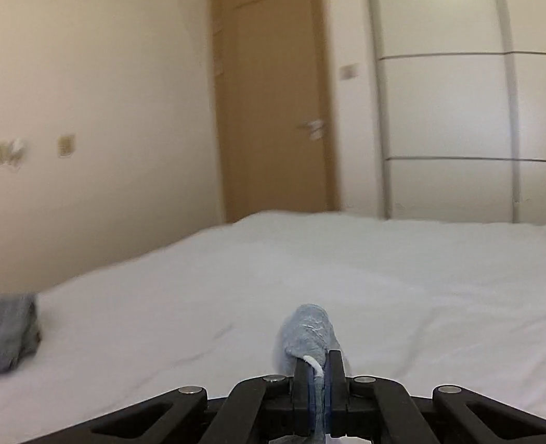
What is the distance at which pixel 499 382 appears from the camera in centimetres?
35.0

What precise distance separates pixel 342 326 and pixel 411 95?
1938 millimetres

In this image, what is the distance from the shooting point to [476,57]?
190.2 cm

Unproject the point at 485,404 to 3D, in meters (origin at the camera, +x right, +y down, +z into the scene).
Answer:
(0.047, 0.040, 0.069)

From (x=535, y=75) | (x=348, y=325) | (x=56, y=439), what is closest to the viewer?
(x=56, y=439)

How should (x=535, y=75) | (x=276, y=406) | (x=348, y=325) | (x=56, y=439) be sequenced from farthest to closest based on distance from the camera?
(x=535, y=75)
(x=348, y=325)
(x=276, y=406)
(x=56, y=439)

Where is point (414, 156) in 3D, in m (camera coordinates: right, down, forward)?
(0.810, -0.398, 2.149)

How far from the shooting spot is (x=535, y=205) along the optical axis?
5.927 feet

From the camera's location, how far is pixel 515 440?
5.2 centimetres

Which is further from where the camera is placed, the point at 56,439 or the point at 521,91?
the point at 521,91

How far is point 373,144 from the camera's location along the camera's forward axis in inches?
87.08

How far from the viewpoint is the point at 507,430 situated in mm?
61

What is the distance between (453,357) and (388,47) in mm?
2179

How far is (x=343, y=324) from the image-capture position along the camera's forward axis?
1.845 ft

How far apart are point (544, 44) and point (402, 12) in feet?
2.889

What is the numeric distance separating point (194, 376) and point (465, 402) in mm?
442

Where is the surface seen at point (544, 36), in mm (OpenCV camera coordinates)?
(1494, -1160, 1662)

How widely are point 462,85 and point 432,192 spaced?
67.5 centimetres

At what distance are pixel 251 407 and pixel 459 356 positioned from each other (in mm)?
435

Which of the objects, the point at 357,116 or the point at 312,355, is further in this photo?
the point at 357,116

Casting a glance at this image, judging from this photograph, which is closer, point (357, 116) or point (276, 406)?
point (276, 406)

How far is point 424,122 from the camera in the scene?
2.097 meters

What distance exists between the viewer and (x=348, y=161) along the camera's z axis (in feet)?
7.525
